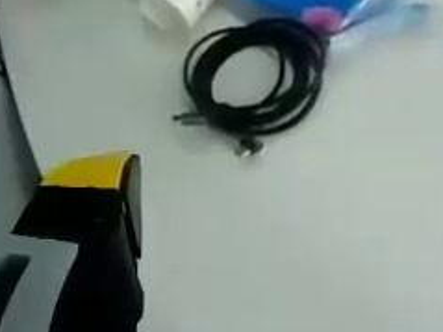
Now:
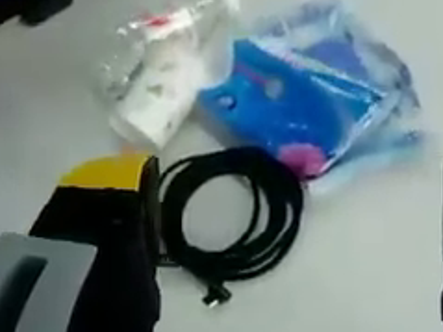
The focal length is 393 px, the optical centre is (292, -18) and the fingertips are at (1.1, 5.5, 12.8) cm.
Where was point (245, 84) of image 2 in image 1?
out of view
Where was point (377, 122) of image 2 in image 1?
out of view
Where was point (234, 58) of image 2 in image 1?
out of view
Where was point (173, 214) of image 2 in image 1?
[203, 81]
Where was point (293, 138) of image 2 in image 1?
[314, 3]
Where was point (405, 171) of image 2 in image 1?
[414, 35]
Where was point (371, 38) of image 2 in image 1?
out of view
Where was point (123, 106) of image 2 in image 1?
out of view
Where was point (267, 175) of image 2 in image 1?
[291, 41]
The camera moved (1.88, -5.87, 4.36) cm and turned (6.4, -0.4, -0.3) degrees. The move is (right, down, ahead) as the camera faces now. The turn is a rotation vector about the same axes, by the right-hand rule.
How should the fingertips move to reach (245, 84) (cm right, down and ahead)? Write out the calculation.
Same point in image 1: out of view, so can't triangulate
Depth ≈ 32.4 cm
Right of the camera ≈ -4.0 cm
Down from the camera ≈ 8.7 cm
Offset = (right, down, depth) - fingertips = (-4.0, 8.7, 32.4) - (1.1, 5.5, 12.8) = (-5.1, 3.2, 19.6) cm
Between the fingers? no
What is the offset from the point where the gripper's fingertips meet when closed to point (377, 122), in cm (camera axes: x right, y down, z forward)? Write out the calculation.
Same point in image 1: out of view, so can't triangulate
Depth ≈ 27.6 cm
Right of the camera ≈ 6.3 cm
Down from the camera ≈ 10.5 cm
Offset = (right, down, depth) - fingertips = (6.3, 10.5, 27.6) - (1.1, 5.5, 12.8) = (5.2, 5.0, 14.8) cm
Between the fingers? no
